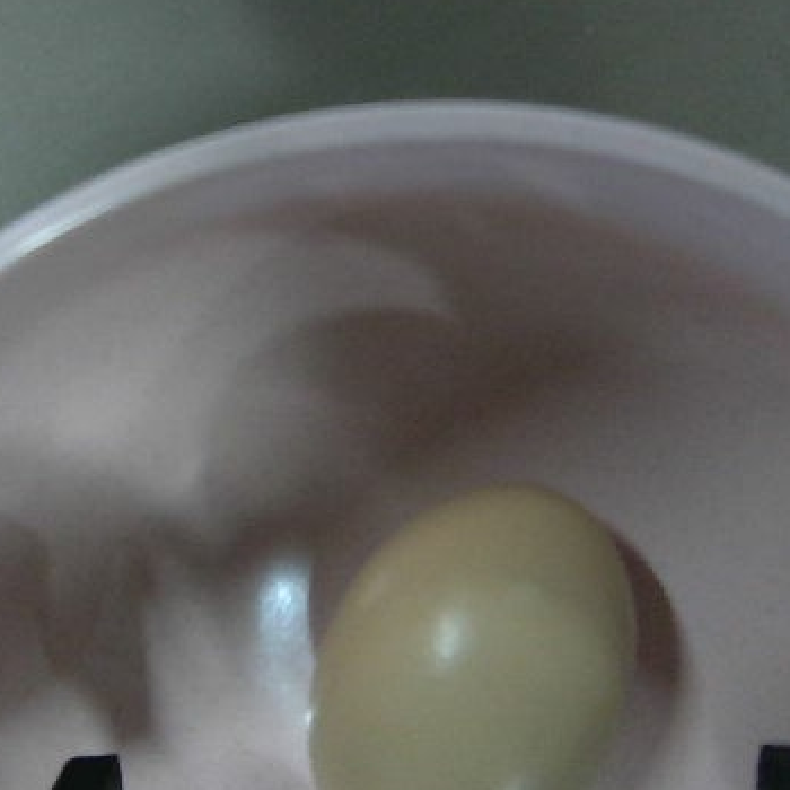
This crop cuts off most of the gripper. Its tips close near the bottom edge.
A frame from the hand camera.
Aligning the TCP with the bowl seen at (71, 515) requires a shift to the left.
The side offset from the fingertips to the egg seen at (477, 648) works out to 0.4 cm to the right.
